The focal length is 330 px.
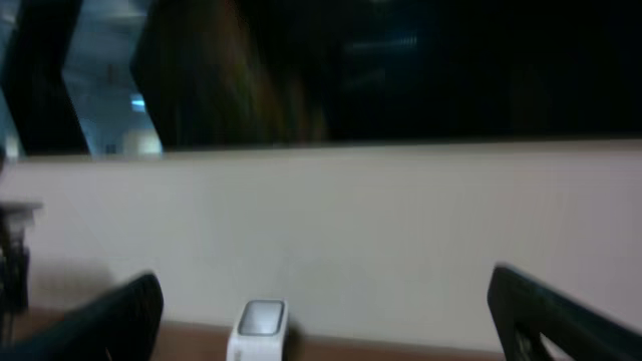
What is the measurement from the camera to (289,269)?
0.665m

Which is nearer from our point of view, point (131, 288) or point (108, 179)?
point (131, 288)

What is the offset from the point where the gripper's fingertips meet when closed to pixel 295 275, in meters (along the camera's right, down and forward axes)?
(-0.046, 0.161, 0.568)

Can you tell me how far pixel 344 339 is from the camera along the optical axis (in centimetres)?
63.2

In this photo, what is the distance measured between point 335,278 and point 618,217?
50.0cm

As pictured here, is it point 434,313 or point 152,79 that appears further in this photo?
point 152,79

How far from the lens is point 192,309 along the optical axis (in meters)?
0.716

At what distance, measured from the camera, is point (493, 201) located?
581 millimetres

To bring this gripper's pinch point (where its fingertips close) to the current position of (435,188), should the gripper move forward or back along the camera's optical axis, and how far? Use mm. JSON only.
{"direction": "forward", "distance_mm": 505}

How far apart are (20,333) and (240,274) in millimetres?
489

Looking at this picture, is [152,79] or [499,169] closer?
[499,169]

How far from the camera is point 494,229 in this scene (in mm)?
583

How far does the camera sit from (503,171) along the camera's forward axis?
57.6 centimetres

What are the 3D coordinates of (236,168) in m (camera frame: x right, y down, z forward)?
(-0.171, -0.021, 0.681)

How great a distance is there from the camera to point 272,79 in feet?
2.279

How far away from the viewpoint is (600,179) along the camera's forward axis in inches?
21.42

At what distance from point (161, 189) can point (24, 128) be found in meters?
0.538

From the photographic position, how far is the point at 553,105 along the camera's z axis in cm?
54.9

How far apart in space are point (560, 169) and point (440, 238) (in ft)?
0.762

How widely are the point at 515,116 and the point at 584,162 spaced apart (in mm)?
137

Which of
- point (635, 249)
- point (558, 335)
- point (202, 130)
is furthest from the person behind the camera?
point (202, 130)

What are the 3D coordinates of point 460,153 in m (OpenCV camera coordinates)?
(0.259, -0.046, 0.589)

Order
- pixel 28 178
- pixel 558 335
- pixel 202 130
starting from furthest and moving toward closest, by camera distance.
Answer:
pixel 28 178 > pixel 202 130 > pixel 558 335

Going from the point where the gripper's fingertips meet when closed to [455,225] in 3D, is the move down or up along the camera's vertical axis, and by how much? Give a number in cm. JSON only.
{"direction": "down", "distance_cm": 5.0}

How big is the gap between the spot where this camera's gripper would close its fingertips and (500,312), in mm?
49

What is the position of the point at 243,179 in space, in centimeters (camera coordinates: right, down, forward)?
(-15.6, 0.2, 67.9)

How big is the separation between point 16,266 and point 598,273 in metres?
0.865
